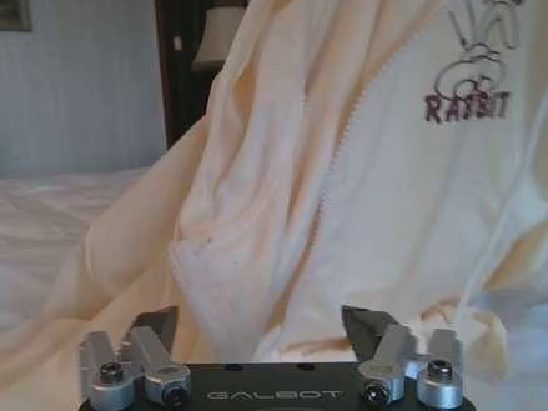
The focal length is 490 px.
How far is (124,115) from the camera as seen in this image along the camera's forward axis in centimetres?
382.8

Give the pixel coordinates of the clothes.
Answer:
(357,150)

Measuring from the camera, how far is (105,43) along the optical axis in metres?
3.66

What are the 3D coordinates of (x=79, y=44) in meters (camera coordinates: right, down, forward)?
(-1.444, -1.195, 3.533)

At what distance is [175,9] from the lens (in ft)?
12.64

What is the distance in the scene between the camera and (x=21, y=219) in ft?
3.21

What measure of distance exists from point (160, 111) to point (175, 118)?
0.16 meters

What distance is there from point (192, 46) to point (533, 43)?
3.94 m

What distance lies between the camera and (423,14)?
0.863ft

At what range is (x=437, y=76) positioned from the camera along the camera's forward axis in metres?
0.28

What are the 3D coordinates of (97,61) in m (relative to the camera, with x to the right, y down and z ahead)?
(-1.339, -1.093, 3.640)

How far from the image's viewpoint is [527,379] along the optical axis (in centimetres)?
42.4

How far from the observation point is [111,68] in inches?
146.21

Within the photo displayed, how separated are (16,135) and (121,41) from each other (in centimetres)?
108.4

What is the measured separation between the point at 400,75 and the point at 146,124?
12.803ft
